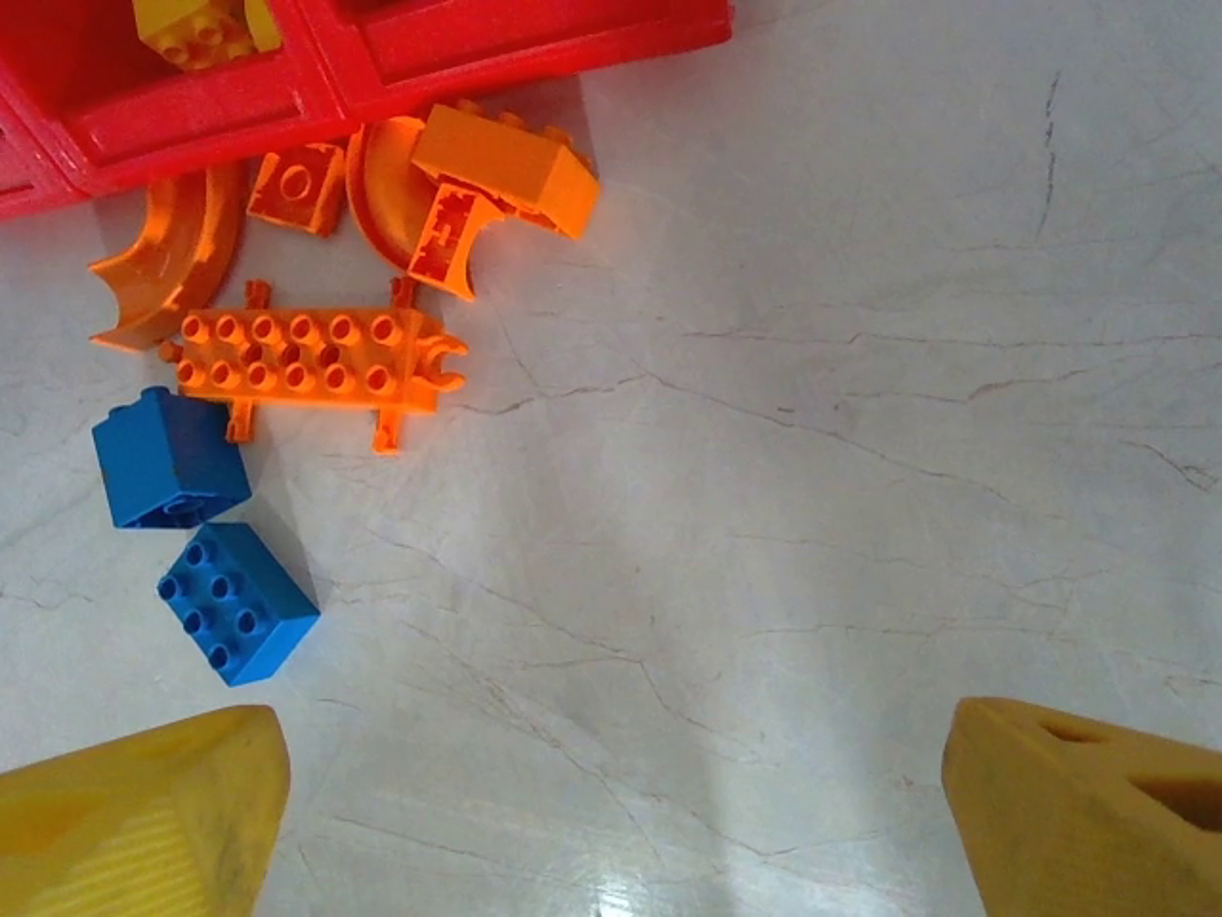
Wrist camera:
Which half, bottom or top, does the blue lego at <172, 472> occupy after the frame is given a three-quarter turn clockwise? Format: JSON
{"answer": "bottom"}
From the point of view of a person staring straight into this camera, is the blue brick at <231, 593> toward their left or right? Format: JSON
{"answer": "right"}
